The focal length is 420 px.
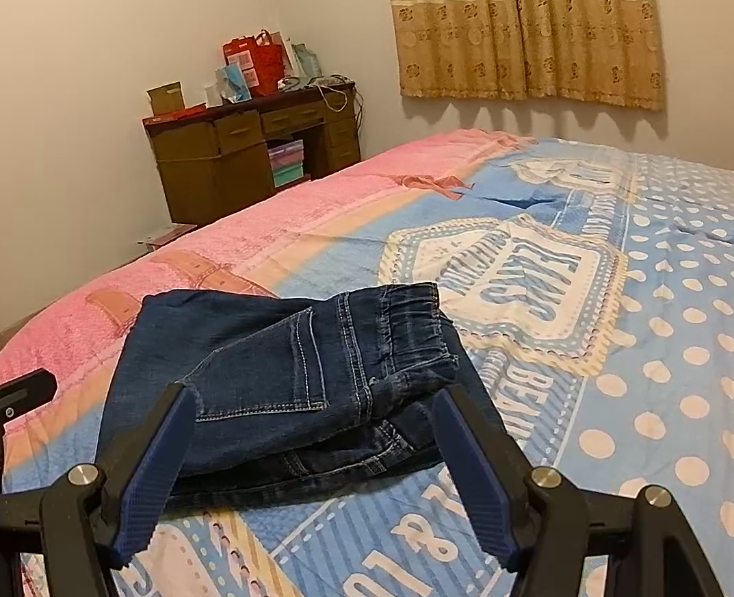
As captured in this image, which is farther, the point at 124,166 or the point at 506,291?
the point at 124,166

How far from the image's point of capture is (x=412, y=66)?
2129 mm

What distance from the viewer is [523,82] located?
185.0cm

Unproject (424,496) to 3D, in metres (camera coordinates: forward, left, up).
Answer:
(0.270, -0.044, -0.138)

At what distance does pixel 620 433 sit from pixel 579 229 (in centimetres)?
42.1

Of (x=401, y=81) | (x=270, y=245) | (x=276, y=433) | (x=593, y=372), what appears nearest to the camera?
(x=276, y=433)

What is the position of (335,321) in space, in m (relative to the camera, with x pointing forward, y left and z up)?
(0.388, 0.029, -0.021)

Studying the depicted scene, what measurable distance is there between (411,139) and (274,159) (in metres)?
0.89

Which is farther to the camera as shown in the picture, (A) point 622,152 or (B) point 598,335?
(A) point 622,152

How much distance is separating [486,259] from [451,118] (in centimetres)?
197.6

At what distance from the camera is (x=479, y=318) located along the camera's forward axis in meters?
0.45

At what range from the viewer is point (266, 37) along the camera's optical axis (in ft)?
7.08

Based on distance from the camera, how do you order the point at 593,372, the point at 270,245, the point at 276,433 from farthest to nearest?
the point at 270,245 → the point at 593,372 → the point at 276,433

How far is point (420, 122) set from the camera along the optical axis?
2.35 m

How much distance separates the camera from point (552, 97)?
1.88 metres

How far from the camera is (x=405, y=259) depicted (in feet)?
1.88

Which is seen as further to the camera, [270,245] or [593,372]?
[270,245]

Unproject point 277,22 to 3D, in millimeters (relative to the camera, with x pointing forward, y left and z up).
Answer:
(2401, 564, 1920)

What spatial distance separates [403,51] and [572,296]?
216.0 cm

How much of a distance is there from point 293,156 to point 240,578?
7.195ft

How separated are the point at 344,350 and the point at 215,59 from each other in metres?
2.46

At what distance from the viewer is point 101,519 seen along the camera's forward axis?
0.213ft

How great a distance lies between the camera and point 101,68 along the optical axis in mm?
1564
